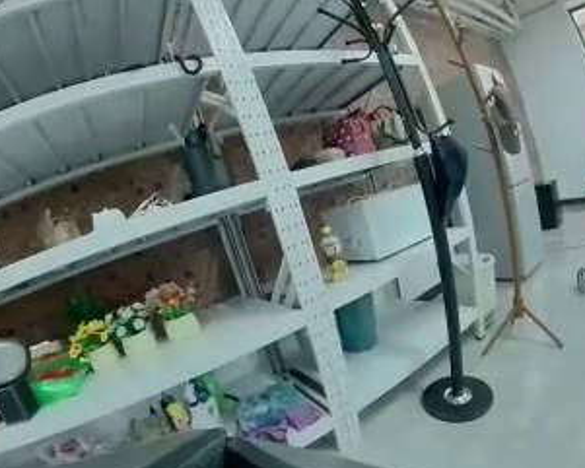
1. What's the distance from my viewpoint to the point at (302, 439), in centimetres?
~86.5 centimetres
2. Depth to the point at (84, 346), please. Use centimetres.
~78.1 centimetres
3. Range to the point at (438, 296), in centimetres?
~217.8 centimetres
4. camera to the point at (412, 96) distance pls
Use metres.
~2.303 metres
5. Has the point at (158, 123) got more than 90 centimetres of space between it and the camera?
Yes
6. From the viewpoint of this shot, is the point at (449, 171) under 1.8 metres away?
Yes
